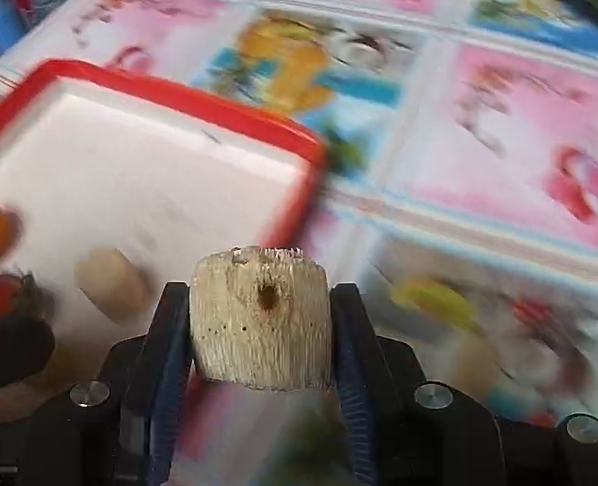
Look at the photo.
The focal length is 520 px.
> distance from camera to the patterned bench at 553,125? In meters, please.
0.248
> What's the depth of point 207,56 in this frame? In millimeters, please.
309
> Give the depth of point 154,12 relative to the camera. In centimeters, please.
34.5
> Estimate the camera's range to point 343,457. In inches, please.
7.0
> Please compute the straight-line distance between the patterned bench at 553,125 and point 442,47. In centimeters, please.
8.6
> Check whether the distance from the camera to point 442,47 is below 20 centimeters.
no
